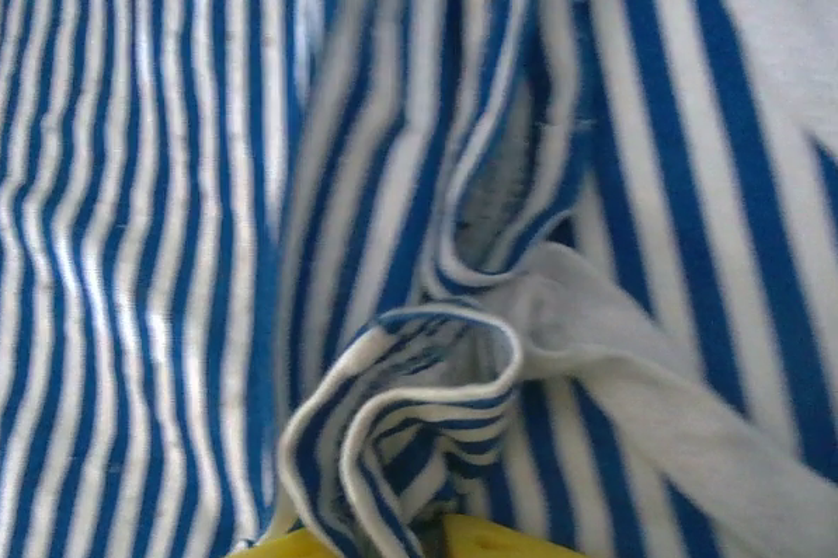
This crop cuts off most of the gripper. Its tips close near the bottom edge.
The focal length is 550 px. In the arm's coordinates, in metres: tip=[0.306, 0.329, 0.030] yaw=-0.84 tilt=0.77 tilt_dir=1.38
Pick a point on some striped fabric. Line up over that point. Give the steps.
Striped fabric: pixel (355, 269)
Spot straight below the gripper: (396, 544)
Error right in the image: about -0.003 m
Error up in the image: about 0.047 m
Image right, in the arm's axes = (cos(yaw), sin(yaw)) = (cos(-0.84), sin(-0.84)) = (0.667, -0.745)
Image up, in the arm's axes = (-sin(yaw), cos(yaw)) = (0.745, 0.667)
Move = error right * image right + error up * image up = -0.003 * (0.667, -0.745) + 0.047 * (0.745, 0.667) = (0.033, 0.034) m
Goal = tip + move = (0.306, 0.329) + (0.033, 0.034) = (0.339, 0.363) m
Length of the move = sqrt(0.033^2 + 0.034^2) = 0.047 m
Lined up before the move (within 0.02 m)? 0.047 >= 0.02, so no
